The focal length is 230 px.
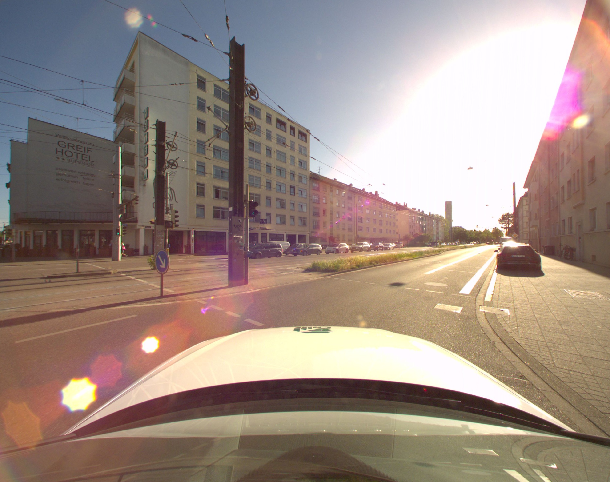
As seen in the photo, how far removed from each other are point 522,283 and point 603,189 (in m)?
10.4

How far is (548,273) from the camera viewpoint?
11.2 metres

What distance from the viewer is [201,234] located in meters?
30.5

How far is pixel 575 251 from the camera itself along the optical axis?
17455 mm

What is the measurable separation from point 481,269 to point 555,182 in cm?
2152

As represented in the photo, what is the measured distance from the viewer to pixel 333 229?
177ft

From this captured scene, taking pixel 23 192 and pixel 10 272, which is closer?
pixel 10 272

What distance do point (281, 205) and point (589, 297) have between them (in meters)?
37.8

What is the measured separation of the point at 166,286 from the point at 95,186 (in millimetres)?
34982

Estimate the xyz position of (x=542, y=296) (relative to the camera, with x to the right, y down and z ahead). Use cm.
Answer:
(647, 155, 633)

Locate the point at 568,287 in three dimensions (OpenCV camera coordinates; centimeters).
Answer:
(864, 157, 760)

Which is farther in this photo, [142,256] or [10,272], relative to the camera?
[142,256]

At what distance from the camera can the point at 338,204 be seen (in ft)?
185

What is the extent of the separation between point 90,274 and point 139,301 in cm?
729

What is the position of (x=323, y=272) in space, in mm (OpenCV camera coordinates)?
(681, 1491, 10602)

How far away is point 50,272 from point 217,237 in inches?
834

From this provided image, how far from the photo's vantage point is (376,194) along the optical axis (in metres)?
79.1

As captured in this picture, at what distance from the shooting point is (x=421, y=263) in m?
15.6

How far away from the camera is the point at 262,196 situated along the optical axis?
124ft

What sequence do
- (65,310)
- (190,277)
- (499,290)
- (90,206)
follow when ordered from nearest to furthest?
(65,310)
(499,290)
(190,277)
(90,206)

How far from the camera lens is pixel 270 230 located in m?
37.0

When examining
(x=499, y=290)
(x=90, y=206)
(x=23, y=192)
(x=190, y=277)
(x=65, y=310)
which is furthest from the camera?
(x=90, y=206)
